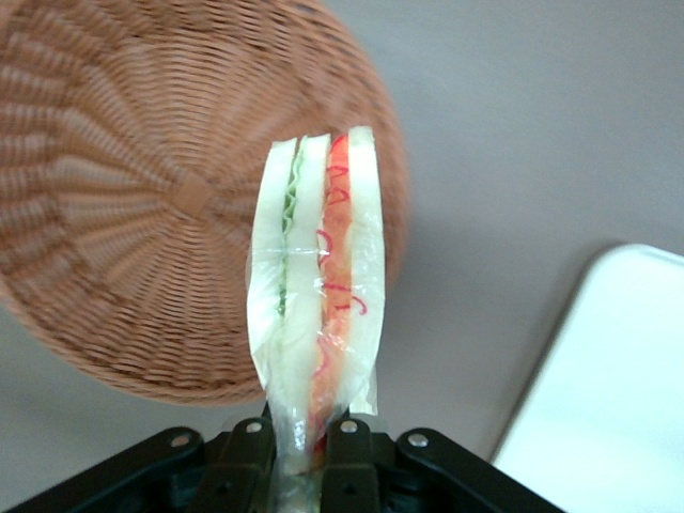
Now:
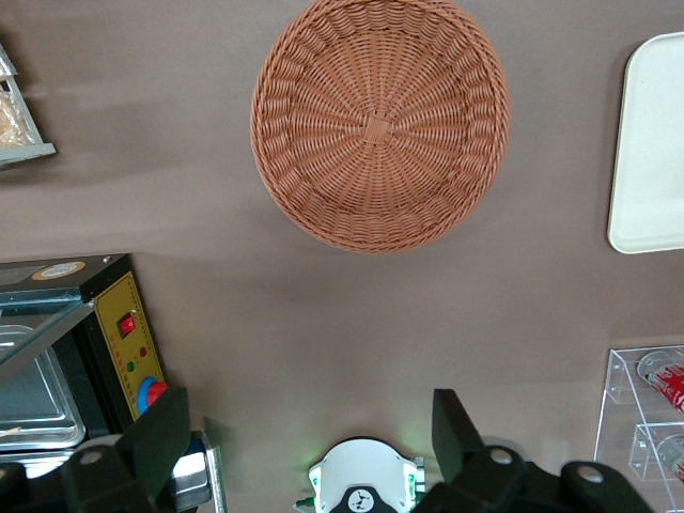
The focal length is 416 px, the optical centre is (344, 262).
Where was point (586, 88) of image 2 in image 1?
[527, 270]
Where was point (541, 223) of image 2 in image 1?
[401, 427]
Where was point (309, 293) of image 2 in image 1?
[24, 389]
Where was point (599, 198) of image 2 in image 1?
[491, 424]
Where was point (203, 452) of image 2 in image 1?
out of view
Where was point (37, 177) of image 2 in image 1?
out of view
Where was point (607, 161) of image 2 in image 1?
[520, 381]
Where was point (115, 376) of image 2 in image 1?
out of view
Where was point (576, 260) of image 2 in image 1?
hidden
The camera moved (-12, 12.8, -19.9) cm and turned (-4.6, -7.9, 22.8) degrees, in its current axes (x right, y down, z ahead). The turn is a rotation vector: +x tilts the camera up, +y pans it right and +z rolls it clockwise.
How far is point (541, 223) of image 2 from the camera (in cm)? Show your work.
Match in image 1: (401, 427)
Lens distortion: small
Corrected for the turn = (401, 427) rotated by (4.6, 7.9, -22.8) degrees = (512, 349)
Shift in y = 349 − 223 = 126 px
Pixels from centre = 349 − 262 = 87 px
Depth = (focal length × move down − pixels from centre × move ahead) / shift = (416 × 12.8 − 87 × (-19.9)) / 126 = (5324.8 − (-1731.3)) / 126 = 7056.1 / 126 = 56.0 cm
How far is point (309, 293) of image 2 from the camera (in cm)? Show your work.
Match in image 1: (24, 389)
Lens distortion: small
Corrected for the turn = (24, 389) rotated by (4.6, 7.9, -22.8) degrees = (171, 436)
Shift in y = 436 − 293 = 143 px
Pixels from centre = 436 − 262 = 174 px
Depth = (focal length × move down − pixels from centre × move ahead) / shift = (416 × 12.8 − 174 × (-19.9)) / 143 = (5324.8 − (-3462.6)) / 143 = 8787.4 / 143 = 61.5 cm
